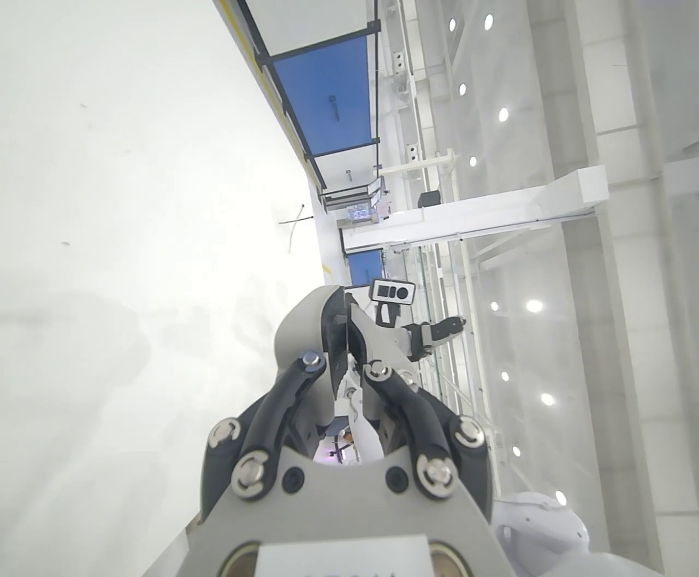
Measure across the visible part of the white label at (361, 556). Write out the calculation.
Actual size ≈ 3.4 cm
Opposite edges: (258, 556), (429, 556)
Size in pixels = 429 − 258 = 171 px
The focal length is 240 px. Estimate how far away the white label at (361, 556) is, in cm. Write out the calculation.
Distance = focal length × actual size / size in pixels = 240 × 3.4 / 171 = 4.8 cm
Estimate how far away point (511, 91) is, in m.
3.313
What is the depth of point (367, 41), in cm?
160.9
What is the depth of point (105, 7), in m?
0.164
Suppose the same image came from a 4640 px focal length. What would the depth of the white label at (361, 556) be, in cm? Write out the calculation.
Distance = focal length × actual size / size in pixels = 4640 × 3.4 / 171 = 92.3 cm
